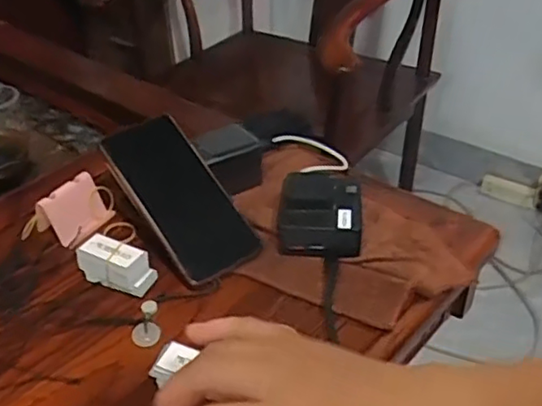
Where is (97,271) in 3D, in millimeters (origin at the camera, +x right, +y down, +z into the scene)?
(-149, 59, 516)

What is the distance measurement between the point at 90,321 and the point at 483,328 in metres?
1.111

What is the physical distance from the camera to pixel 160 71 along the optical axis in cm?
189.5

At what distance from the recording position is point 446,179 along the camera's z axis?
1942 mm

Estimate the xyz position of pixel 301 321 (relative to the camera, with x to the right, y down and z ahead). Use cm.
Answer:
(2.4, 9.6, 49.3)

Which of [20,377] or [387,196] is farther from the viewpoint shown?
[387,196]

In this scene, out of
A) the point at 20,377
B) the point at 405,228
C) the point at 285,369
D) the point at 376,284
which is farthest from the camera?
the point at 405,228

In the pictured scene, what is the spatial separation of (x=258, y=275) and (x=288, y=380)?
0.828 ft

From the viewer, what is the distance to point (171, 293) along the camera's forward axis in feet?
1.675

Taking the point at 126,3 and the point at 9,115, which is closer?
the point at 9,115

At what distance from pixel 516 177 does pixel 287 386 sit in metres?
1.723

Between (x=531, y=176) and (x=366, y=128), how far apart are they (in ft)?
2.304

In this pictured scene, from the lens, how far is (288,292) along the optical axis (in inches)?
20.34

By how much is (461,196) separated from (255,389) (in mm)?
1654

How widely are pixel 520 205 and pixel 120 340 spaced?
1.571 meters

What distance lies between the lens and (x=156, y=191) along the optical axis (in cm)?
59.4

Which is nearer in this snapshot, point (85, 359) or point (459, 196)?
point (85, 359)

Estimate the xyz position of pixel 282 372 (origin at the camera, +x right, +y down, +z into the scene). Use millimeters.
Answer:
(5, 79, 284)

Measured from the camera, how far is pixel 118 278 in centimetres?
50.1

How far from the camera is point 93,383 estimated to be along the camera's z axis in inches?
17.36

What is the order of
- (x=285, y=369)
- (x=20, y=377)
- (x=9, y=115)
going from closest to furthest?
(x=285, y=369)
(x=20, y=377)
(x=9, y=115)

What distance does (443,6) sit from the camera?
1.477 meters

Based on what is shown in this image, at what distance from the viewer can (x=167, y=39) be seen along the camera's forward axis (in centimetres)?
178.0
